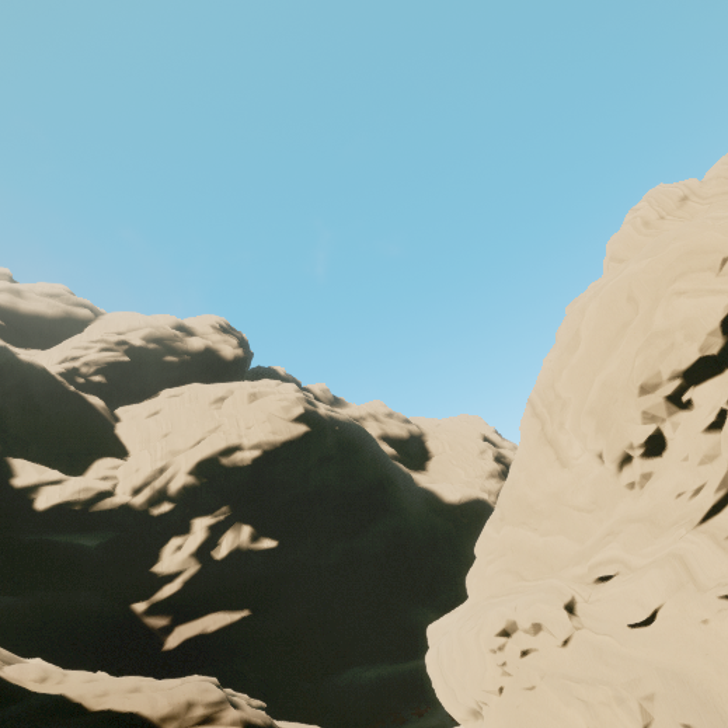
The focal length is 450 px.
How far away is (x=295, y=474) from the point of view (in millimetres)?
50428

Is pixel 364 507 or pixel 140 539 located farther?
pixel 364 507

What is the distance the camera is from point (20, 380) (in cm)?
5012

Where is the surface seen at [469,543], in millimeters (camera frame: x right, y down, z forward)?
(15995, 27472, 68146)

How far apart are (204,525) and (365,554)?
20237 mm

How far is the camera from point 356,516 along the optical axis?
5298 cm

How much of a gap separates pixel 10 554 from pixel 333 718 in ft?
101

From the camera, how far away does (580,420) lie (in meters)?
23.5

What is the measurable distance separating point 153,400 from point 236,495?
21.1 metres

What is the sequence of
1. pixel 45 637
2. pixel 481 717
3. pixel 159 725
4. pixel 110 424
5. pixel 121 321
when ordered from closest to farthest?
pixel 159 725, pixel 481 717, pixel 45 637, pixel 110 424, pixel 121 321

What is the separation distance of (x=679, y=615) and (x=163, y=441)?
1802 inches

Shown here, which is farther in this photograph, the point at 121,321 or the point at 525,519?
the point at 121,321

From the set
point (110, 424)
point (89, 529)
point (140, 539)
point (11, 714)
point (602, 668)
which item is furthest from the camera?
point (110, 424)

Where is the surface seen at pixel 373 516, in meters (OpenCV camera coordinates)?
(1.17, 18.66, 54.33)

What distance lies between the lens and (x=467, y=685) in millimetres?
20928

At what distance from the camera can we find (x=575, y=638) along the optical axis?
689 inches

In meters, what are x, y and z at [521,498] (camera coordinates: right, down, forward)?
(8.97, 7.75, 25.62)

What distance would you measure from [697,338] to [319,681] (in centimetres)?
4050

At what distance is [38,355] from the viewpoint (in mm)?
61548

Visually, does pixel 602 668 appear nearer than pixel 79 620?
Yes

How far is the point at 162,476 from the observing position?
44.2 meters

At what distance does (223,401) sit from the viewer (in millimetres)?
55983

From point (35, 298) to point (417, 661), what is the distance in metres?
77.8
